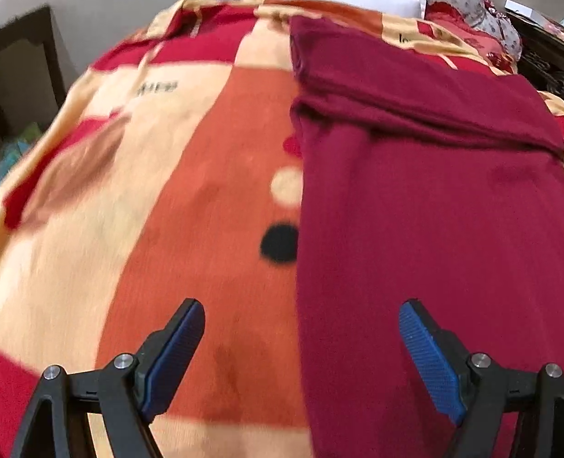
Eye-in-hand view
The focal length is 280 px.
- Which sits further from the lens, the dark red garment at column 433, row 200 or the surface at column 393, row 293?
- The dark red garment at column 433, row 200
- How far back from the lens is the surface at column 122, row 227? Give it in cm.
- About 16.0 cm
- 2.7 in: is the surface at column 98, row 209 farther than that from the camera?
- Yes
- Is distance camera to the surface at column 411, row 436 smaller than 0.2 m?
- Yes
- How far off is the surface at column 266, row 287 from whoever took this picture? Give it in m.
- About 0.156 m
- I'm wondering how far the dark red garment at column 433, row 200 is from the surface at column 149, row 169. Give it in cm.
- About 21.4 cm
